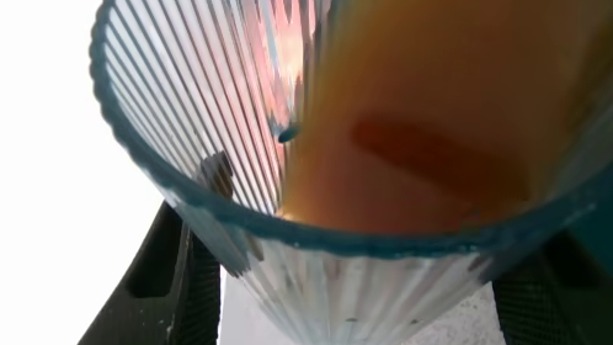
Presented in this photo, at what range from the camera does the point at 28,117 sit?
0.341m

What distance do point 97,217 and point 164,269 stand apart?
0.420 m

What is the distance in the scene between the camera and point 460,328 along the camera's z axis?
0.274 metres

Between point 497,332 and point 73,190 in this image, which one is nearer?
point 497,332

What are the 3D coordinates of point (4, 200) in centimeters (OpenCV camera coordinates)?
(-28.5, 2.6, 37.7)

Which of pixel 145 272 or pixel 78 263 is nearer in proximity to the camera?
pixel 145 272

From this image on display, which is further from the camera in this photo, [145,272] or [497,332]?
[497,332]

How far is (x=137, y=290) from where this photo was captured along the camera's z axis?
0.079m

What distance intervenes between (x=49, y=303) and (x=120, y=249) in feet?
0.367

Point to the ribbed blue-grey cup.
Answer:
[347,297]

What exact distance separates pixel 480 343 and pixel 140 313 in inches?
10.12

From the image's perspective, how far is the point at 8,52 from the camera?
302mm

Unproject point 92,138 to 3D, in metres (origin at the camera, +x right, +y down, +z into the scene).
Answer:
(-0.205, -0.032, 0.386)

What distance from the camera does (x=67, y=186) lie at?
404 millimetres

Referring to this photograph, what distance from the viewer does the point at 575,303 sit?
73mm

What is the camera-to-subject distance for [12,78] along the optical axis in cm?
31.5

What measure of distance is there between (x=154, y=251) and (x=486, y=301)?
0.233 meters

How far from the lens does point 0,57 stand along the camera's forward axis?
0.302 meters
